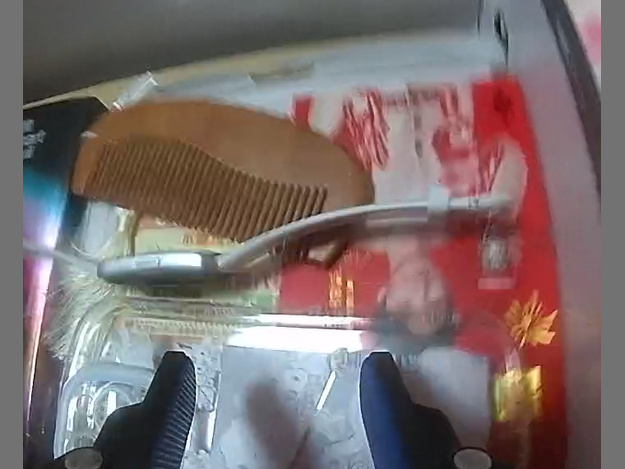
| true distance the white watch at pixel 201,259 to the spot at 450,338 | 8.5 cm. |
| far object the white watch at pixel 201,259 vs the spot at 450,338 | The white watch at pixel 201,259. |
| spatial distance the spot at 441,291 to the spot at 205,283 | 7.9 cm. |
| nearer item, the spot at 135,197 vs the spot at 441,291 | The spot at 441,291. |
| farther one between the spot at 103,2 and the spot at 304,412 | The spot at 103,2. |
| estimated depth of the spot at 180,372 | 11.1 cm. |
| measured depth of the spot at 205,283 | 17.3 cm. |
